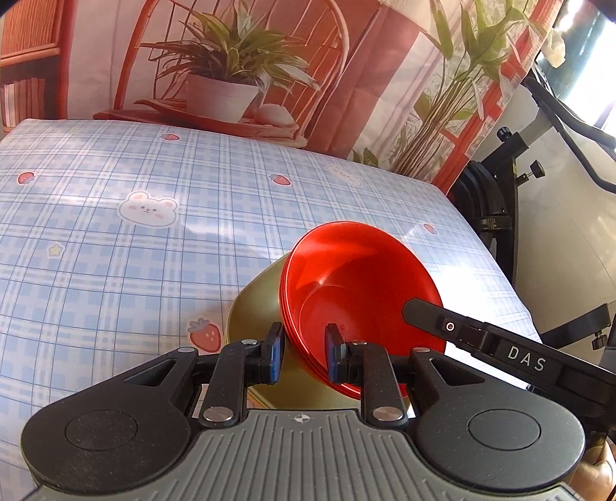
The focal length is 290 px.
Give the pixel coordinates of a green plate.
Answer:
(256, 305)

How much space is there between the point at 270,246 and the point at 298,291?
0.124m

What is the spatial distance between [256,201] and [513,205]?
0.808m

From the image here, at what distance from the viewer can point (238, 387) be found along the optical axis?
70 millimetres

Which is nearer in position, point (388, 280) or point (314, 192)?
point (388, 280)

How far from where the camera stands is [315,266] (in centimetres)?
19.3

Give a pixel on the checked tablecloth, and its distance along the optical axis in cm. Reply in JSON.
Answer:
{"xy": [135, 247], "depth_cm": 23.7}

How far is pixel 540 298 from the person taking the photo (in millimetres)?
815

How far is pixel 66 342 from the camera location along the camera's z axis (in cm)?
15.7

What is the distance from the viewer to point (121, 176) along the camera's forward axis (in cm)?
28.8

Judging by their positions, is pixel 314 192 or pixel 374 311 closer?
pixel 374 311

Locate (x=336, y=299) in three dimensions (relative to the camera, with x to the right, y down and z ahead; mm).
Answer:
(25, 28, 206)

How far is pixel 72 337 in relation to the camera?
16.2cm

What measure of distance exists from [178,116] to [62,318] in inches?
18.27

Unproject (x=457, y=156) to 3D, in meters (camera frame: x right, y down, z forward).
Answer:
(0.459, -0.307, 0.722)

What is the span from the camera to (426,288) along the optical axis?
19.3 cm

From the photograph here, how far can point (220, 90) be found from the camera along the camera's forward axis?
0.466 meters

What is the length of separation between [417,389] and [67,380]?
21.8cm

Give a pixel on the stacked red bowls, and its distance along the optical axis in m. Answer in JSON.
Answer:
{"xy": [358, 289], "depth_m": 0.213}

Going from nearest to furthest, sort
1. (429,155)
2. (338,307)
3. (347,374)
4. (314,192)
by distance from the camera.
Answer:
(347,374) → (338,307) → (314,192) → (429,155)
